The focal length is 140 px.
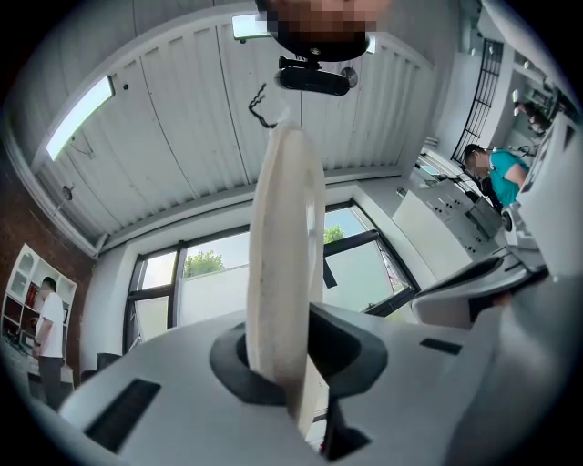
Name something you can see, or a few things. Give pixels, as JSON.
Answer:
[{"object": "cushion", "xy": [284, 273]}]

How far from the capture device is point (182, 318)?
1115 mm

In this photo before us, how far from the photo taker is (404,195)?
1.169 m

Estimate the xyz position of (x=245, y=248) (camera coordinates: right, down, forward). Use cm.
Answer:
(-58.0, 19.6, 166.0)

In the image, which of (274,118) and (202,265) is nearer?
(274,118)

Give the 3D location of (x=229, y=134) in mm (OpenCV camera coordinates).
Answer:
(-651, -1021, 1175)

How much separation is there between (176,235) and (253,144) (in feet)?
5.132

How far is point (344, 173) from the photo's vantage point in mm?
1840

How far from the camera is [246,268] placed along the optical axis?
1492mm

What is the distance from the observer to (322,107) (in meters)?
1.200

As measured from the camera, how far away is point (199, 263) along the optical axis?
1539 millimetres

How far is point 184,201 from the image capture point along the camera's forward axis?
1563 millimetres

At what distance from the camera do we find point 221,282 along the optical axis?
1.387 metres

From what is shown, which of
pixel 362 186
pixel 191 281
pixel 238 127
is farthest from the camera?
pixel 362 186

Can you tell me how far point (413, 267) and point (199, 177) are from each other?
2.636 m

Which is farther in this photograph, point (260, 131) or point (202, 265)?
point (202, 265)

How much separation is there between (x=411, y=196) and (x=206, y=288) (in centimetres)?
234.0

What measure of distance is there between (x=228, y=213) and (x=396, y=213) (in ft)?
6.405
